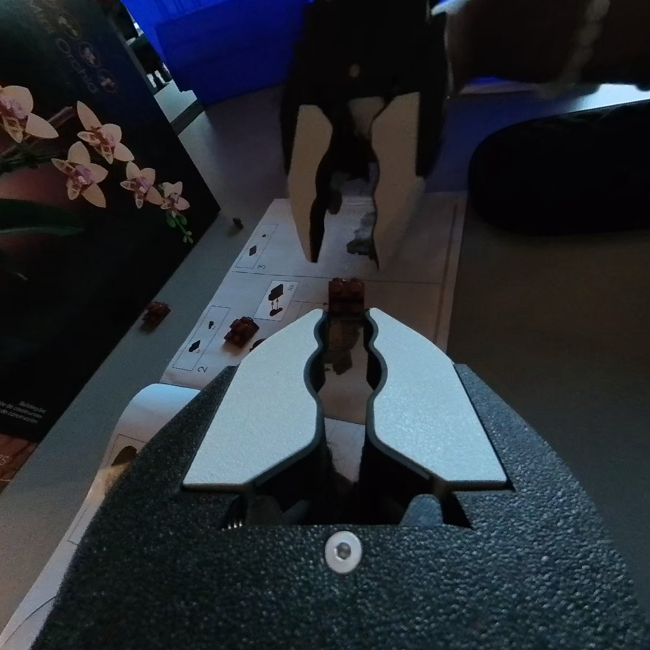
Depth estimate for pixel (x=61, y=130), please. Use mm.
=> 201 mm
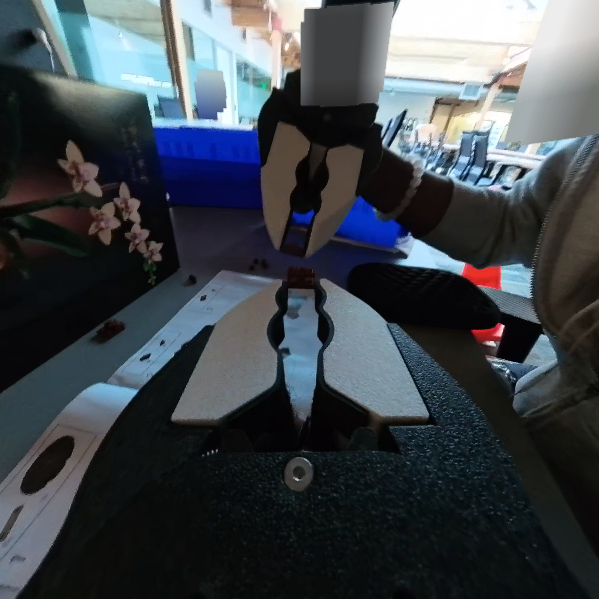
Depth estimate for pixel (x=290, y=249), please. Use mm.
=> 163 mm
